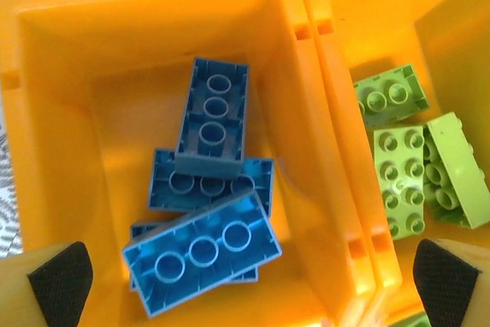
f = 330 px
- Scanning the photo from the right edge inward, does the lime brick at (397, 146) show up earlier than the blue brick at (210, 145)?
= yes
- If you trim the photo inward from its right edge, which gets cut off first, the lime brick at (397, 146) or the blue brick at (210, 145)?
= the lime brick
- To crop away whatever lies beyond the blue lego at (191, 254), on the side opposite the lime green lego at (459, 199), which edge of the image would you trim, left or right?
= left
- Horizontally in the camera view, the space between the blue lego at (191, 254) and the lime green lego at (459, 199) lies on which side of the lime green lego at (459, 199), right or left?
= left
- If pixel rows were numbered from the bottom of the photo upward, which of the lime brick at (397, 146) or the lime green lego at (459, 199) would sit on a higher-numbered row?
= the lime brick
